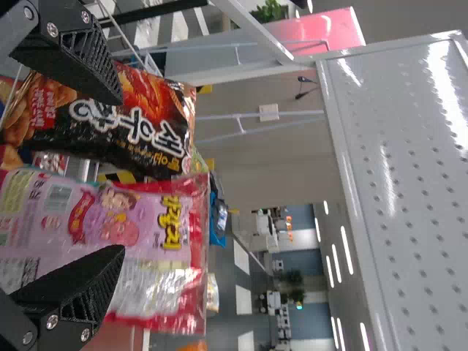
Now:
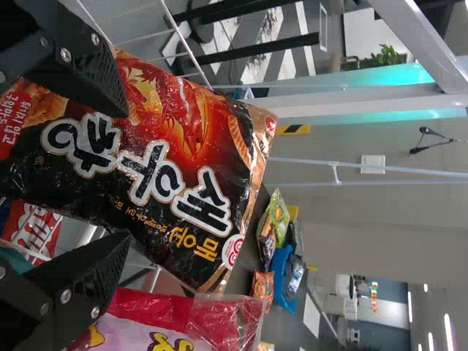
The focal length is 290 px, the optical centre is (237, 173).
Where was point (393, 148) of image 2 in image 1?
[282, 96]
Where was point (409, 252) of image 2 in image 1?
[304, 178]
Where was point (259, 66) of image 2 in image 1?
[151, 27]
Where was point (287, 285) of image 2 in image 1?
[216, 225]
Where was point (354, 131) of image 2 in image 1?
[250, 85]
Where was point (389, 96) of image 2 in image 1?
[256, 68]
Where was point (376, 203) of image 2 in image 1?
[275, 144]
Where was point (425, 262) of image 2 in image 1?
[317, 183]
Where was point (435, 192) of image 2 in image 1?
[316, 128]
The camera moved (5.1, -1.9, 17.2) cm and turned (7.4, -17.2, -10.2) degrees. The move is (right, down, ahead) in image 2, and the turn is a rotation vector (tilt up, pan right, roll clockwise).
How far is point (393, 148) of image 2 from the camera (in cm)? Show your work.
In image 1: (282, 96)
Lens distortion: small
With the camera's turn undone = (282, 96) rotated by (-7.4, 17.2, 10.2) degrees = (387, 147)
Shift in x = 387 - 393 = -6 px, too small to triangulate
Estimated depth ≈ 152.0 cm
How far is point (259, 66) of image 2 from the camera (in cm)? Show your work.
In image 1: (151, 27)
Lens distortion: small
With the camera's turn undone = (151, 27) rotated by (-7.4, 17.2, 10.2) degrees = (264, 70)
Shift in x = 264 - 259 = 5 px, too small to triangulate
Estimated depth ≈ 333.4 cm
